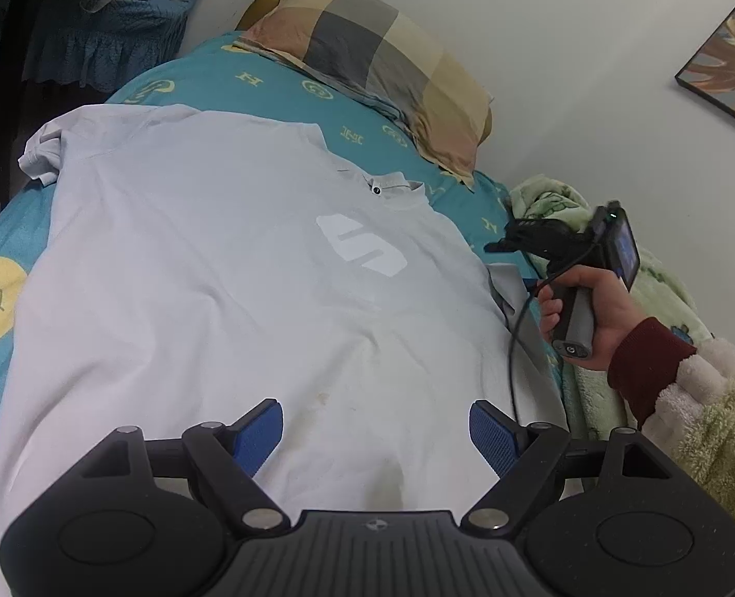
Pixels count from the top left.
Quick one: depth of pixel (153, 268)? Tell me briefly.
Pixel (153, 268) sits about 21.0 cm away.
Is the checked pillow at pixel (379, 63) less than 180 cm away from where the picture was taken?
Yes
Do you have the teal bed sheet in sight?
Yes
Give a pixel on a pale grey T-shirt, and its distance along the optical axis in cm.
(218, 275), 23.8 cm
is pixel (158, 135) further away than 13 cm from cam
Yes
